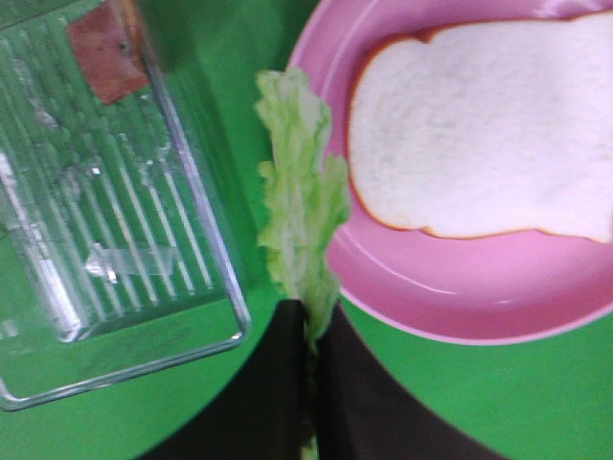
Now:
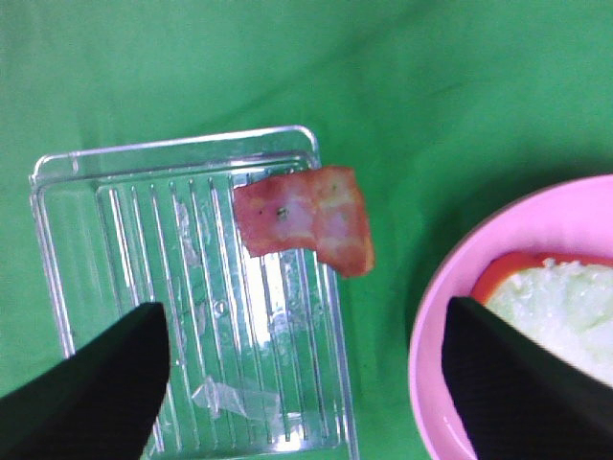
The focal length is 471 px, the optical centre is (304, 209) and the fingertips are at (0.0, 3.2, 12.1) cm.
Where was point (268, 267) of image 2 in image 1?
[127, 113]
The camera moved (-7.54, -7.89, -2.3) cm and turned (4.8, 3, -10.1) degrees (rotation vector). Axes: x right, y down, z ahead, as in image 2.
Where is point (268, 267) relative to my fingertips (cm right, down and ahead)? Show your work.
Same point in image 1: (127, 113)
Lens distortion: small
Without the rotation = (127, 113) rotated by (-4.8, -3, 10.1) degrees = (118, 120)
Parallax in x = 118 − 268 = -150 px
Pixels from centre = 118 − 304 = -186 px
Depth = (focal length × move right − pixels from centre × move ahead) / parallax = (471 × (-7.54) − (-186) × (-2.3)) / (-150) = (-3551.34 − 427.8) / (-150) = -3979.14 / (-150) = 26.5 cm
Right of the camera = (x − centre x) × depth / focal length = (268 − 304) × 26.5 / 471 = -2.0 cm
Down from the camera = (y − centre y) × depth / focal length = (267 − 209) × 26.5 / 471 = 3.3 cm
Offset = (right, down, depth) − fingertips = (-2.0, 3.3, 26.5) − (0.0, 3.2, 12.1) = (-2.0, 0.1, 14.4) cm
Between the fingers? no
